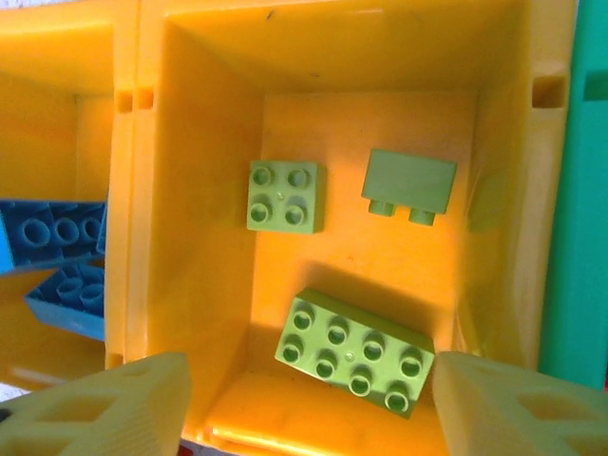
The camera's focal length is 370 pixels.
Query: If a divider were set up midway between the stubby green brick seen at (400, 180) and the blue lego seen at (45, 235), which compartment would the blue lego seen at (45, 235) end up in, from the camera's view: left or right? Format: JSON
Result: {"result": "left"}
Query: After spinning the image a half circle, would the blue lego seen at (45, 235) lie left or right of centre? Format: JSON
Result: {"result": "right"}
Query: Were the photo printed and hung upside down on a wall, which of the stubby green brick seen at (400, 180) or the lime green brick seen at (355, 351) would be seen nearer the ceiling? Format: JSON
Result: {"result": "the lime green brick"}
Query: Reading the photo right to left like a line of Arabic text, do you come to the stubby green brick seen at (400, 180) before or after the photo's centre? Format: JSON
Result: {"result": "before"}
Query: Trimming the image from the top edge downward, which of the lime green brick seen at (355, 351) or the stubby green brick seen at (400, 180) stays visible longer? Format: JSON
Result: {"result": "the lime green brick"}
